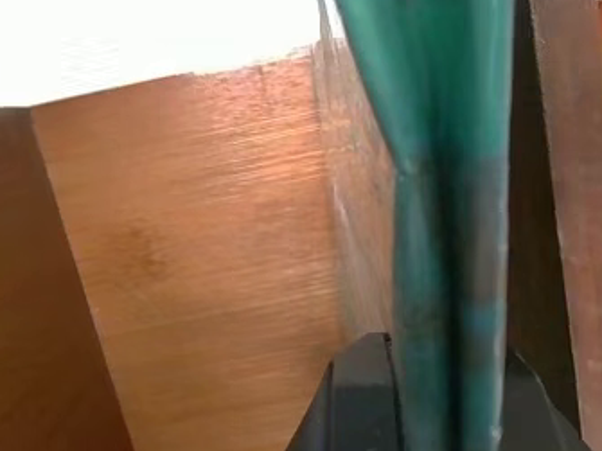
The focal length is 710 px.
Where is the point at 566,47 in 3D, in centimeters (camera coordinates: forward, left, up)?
(10.2, -3.8, 2.6)

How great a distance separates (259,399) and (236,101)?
106mm

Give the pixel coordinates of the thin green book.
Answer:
(430, 81)

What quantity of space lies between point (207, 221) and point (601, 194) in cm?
16.3

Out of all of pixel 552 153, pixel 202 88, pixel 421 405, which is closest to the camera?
pixel 421 405

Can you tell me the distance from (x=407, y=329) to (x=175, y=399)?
0.680 feet

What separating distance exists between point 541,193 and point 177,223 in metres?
0.160

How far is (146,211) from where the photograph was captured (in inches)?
9.67

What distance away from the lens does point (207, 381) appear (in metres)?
0.256

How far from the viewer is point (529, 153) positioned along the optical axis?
110 mm

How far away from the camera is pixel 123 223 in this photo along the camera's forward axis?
244 mm

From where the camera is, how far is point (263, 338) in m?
0.255

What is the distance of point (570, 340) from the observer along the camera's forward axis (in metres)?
0.106

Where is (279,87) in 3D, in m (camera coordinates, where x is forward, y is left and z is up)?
(0.239, 0.007, 0.045)

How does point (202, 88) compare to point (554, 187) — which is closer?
point (554, 187)

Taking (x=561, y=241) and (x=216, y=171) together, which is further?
(x=216, y=171)

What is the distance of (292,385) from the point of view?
258 millimetres

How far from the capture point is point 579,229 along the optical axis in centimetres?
10.4
